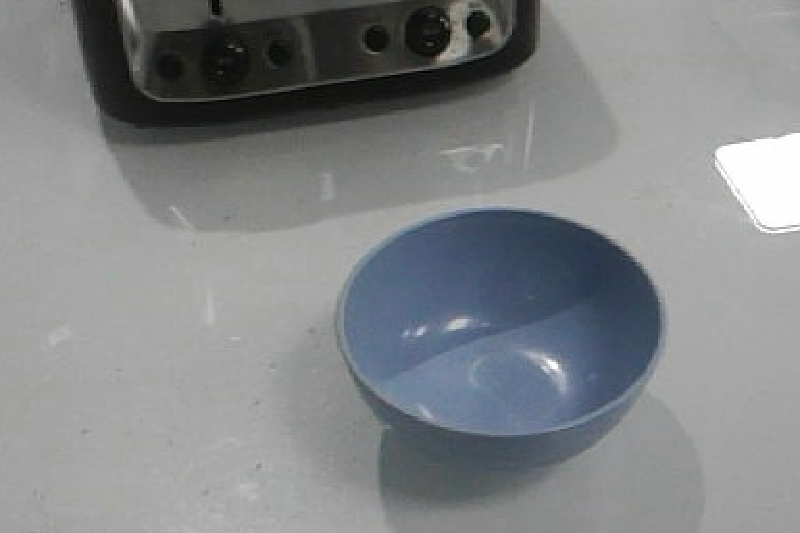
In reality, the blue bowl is 13.1 cm wide.
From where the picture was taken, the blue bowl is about 47.9 cm away.
